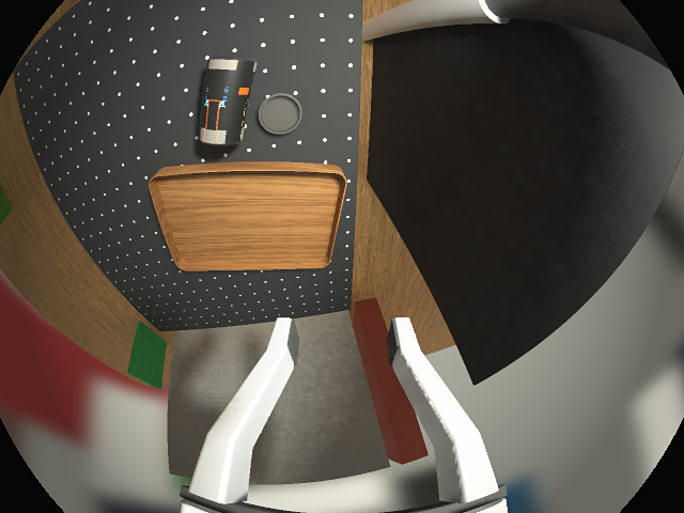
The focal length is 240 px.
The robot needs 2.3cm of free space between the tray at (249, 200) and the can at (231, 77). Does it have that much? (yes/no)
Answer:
Yes.
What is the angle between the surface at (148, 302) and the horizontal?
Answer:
Approximately 0°.
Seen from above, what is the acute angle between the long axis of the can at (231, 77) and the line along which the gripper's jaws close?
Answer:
Approximately 72°.
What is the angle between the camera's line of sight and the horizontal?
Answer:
Approximately 43°.
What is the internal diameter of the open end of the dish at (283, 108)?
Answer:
Approximately 5.8cm.
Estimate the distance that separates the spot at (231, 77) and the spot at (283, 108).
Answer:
Approximately 10.5cm.
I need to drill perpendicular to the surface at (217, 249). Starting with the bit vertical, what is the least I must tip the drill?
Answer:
Approximately 0°.
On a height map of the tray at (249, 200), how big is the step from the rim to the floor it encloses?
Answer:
Approximately 3.0cm.
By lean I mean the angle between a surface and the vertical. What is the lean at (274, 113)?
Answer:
Approximately 90°.
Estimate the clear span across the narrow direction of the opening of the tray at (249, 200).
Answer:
Approximately 22.4cm.
